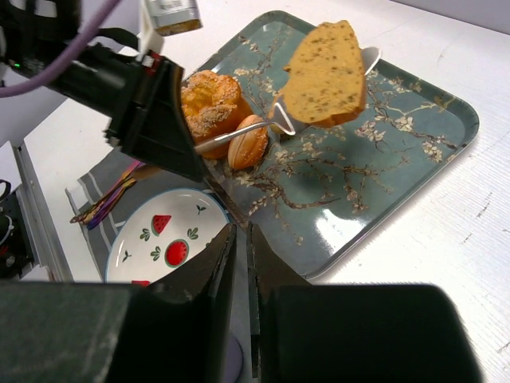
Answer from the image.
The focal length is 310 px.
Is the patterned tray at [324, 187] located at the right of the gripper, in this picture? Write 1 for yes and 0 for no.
1
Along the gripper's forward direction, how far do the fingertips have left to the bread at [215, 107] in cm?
28.5
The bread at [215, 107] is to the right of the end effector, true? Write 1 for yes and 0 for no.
0
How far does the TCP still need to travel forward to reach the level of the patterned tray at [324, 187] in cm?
18.4
